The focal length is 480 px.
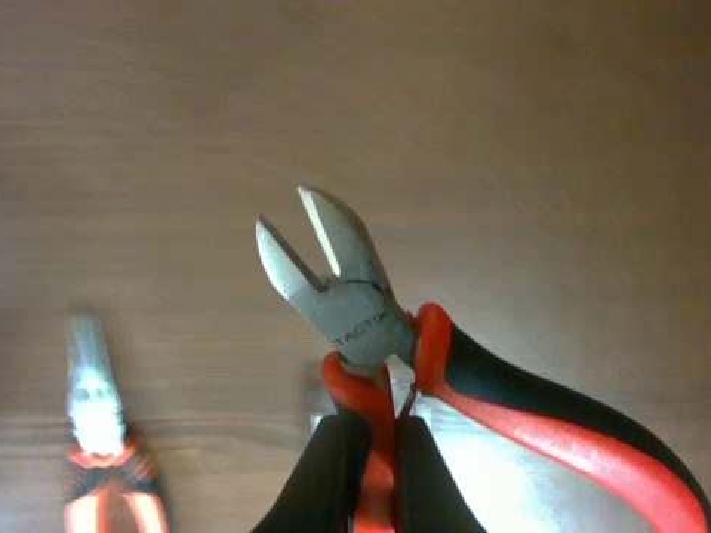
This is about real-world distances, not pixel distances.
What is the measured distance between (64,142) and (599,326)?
31.9cm

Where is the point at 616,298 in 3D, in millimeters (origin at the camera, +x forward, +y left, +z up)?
(285, -158, -19)

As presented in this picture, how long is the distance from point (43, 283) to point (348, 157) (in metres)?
0.181

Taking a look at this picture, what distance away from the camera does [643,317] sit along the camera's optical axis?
28.9 centimetres

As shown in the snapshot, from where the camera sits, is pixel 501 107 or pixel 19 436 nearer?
pixel 501 107

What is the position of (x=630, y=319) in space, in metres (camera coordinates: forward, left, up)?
(0.288, -0.168, -0.032)

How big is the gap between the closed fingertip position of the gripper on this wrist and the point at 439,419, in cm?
21.4

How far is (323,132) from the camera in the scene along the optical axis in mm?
259

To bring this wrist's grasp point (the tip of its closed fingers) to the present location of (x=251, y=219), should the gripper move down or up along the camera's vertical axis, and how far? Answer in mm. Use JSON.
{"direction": "up", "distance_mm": 60}

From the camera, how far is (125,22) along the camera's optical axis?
244mm

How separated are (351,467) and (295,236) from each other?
19.7 cm

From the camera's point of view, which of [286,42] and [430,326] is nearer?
[430,326]

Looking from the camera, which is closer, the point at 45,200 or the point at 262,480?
the point at 45,200

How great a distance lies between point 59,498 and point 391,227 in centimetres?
25.6

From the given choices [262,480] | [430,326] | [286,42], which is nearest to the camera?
[430,326]

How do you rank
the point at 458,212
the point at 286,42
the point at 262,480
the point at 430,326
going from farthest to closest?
the point at 262,480 → the point at 458,212 → the point at 286,42 → the point at 430,326

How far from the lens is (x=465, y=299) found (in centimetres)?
28.1

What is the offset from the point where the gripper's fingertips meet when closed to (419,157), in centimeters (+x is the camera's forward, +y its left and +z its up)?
(16.9, -3.3, 9.4)

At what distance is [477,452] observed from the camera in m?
0.300

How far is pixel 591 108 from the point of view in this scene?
26.4cm

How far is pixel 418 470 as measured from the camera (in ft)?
0.229

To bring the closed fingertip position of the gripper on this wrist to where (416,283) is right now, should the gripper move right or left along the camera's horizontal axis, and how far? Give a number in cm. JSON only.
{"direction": "right", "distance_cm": 3.3}

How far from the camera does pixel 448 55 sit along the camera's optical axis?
0.255m

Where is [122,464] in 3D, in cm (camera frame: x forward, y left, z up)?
(27.8, 13.4, -11.4)

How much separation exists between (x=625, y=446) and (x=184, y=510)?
0.287 metres

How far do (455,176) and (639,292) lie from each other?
13.5 centimetres

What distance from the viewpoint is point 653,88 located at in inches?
10.39
